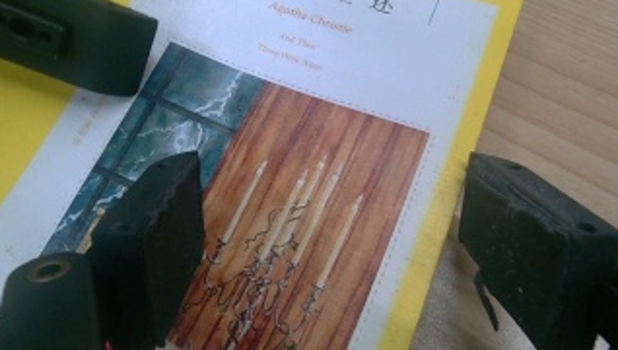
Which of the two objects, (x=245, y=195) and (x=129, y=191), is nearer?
(x=129, y=191)

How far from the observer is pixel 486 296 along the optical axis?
0.353ft

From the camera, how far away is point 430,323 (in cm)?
10.7

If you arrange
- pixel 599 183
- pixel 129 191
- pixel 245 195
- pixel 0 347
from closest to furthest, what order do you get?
1. pixel 0 347
2. pixel 129 191
3. pixel 245 195
4. pixel 599 183

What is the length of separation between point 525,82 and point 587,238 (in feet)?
0.279

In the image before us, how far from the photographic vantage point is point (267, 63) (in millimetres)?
108

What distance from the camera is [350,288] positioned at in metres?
0.089

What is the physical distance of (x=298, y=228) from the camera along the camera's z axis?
9.4 cm

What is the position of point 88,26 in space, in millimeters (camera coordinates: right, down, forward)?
(-59, -40, 109)

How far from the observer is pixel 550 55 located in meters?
0.137

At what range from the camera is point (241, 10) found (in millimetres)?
116

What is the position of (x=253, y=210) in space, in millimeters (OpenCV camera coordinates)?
(-13, 8, 96)

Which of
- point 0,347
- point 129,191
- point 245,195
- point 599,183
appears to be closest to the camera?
point 0,347

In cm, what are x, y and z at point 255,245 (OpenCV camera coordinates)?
(-1.2, 1.6, 9.3)

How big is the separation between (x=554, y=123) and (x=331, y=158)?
0.074 m

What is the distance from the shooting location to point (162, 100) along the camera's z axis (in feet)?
0.351

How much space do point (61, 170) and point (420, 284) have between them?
0.291ft

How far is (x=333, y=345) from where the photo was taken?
0.283 ft

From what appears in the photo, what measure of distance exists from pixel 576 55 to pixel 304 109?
9.6 cm

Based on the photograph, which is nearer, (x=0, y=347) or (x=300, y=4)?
(x=0, y=347)

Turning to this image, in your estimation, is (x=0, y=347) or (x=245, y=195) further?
(x=245, y=195)

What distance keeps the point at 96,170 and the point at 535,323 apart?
9.8 cm
